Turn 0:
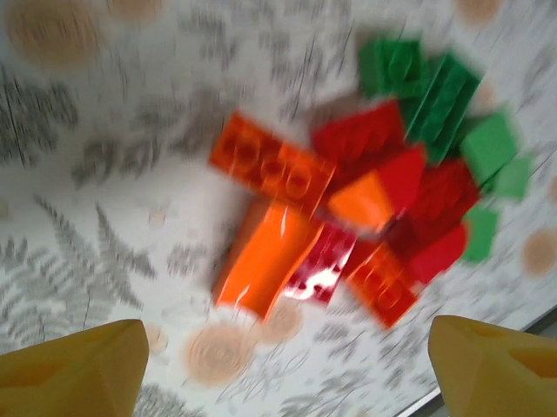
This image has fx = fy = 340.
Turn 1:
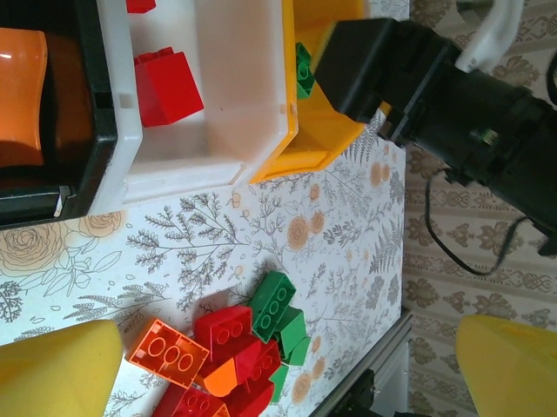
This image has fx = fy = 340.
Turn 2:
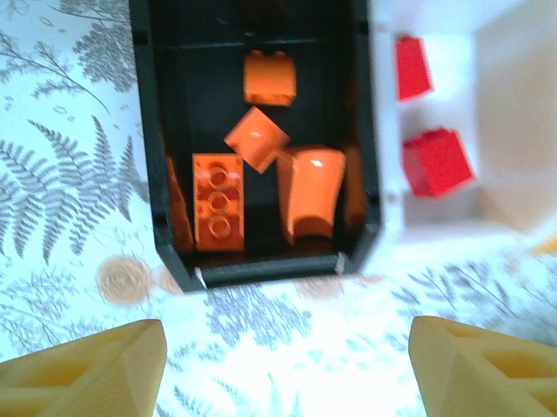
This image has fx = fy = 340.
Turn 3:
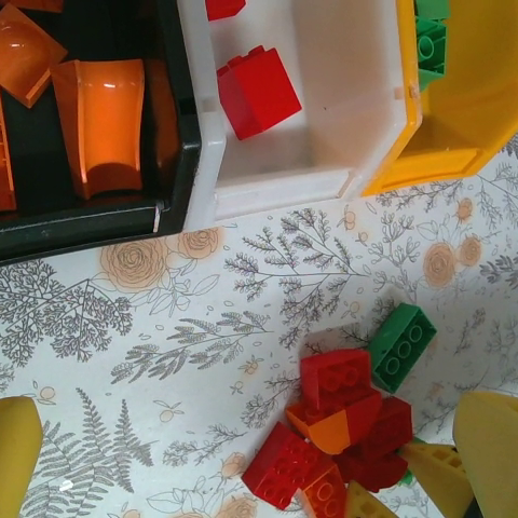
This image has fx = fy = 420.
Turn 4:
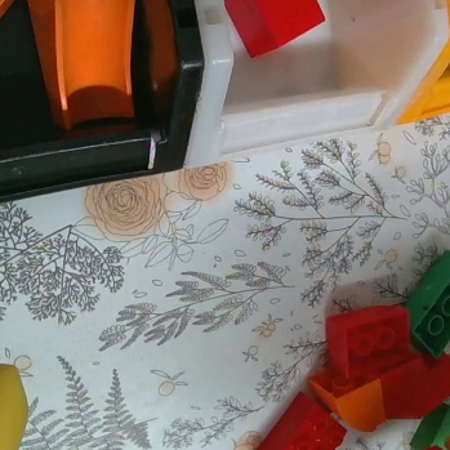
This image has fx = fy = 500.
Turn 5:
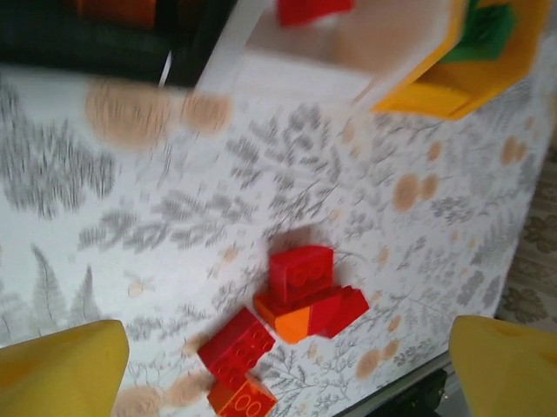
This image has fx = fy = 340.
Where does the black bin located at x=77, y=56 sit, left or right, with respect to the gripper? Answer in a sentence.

That's left.

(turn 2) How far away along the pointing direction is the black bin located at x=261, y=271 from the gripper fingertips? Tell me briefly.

4.3 inches or so.

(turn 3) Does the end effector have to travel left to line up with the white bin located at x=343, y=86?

no

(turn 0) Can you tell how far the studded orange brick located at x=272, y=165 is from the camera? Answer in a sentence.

I'd say 7.1 inches.

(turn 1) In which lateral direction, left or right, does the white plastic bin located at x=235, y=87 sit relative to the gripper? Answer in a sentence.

The answer is left.

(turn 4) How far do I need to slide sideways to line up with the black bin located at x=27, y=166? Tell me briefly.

3.6 inches left.

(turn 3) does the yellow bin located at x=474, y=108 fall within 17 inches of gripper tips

yes

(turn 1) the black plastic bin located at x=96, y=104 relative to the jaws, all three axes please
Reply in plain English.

3.1 inches left, 2.0 inches up and 2.9 inches forward in the gripper frame.

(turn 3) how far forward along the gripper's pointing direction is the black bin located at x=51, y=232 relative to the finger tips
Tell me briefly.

Roughly 4.3 inches ahead of the tips.

